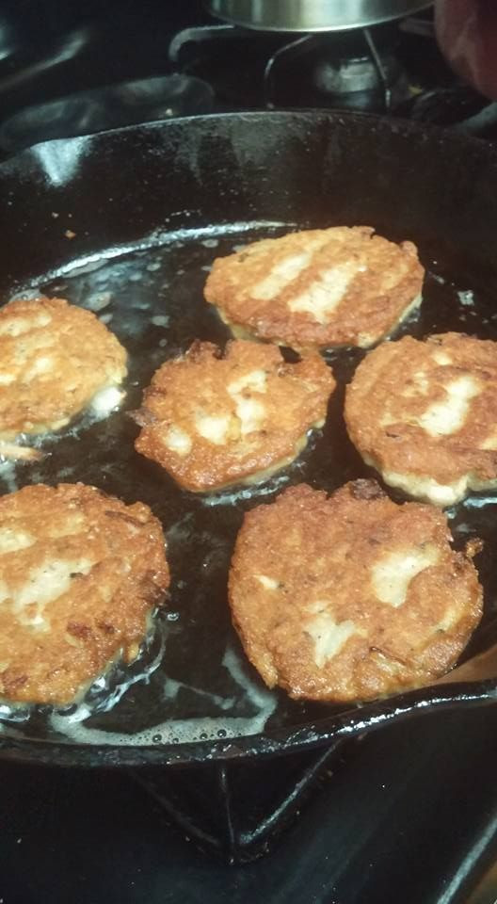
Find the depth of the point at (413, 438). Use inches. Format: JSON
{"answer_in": 18}
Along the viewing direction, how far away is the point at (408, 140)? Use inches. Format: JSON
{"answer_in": 20}
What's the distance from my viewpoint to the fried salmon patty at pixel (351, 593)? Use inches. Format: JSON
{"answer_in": 16}
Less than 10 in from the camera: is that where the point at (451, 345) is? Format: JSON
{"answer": false}
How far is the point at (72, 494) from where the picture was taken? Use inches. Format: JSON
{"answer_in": 18}
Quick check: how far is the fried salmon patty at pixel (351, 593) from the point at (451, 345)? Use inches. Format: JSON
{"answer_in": 5}
